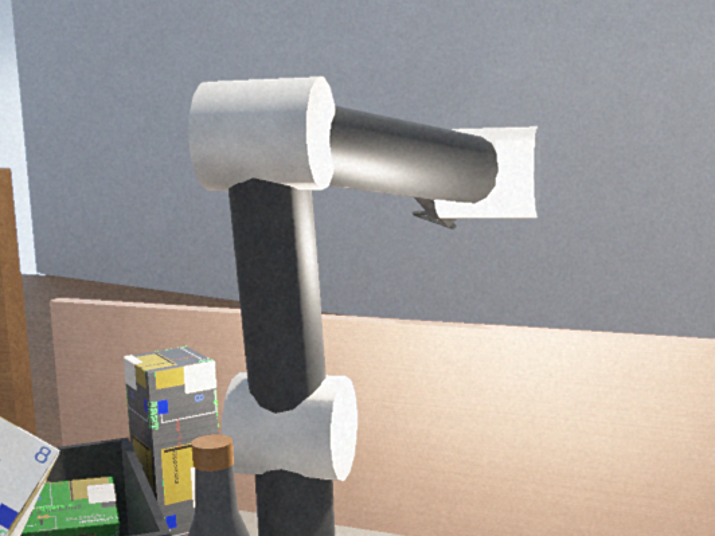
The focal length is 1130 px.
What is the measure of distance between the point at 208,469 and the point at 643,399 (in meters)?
0.58

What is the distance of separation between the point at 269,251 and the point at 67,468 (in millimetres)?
370

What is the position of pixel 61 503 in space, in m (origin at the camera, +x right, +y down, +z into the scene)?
(-0.272, 0.216, 1.029)

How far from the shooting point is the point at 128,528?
118.1 cm

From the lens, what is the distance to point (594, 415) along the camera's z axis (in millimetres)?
1247

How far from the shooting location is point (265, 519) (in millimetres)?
1028

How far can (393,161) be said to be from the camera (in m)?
1.03

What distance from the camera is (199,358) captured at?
1156 millimetres

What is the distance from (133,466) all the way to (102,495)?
0.05 metres

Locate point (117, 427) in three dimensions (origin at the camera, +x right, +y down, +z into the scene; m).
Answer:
(-0.322, 0.215, 1.510)

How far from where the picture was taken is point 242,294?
0.98 meters

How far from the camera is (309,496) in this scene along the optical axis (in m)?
1.02

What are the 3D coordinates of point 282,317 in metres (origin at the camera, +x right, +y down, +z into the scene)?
(-0.064, 0.043, 0.968)

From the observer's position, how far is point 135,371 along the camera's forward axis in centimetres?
114.4

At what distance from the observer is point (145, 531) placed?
1.03m
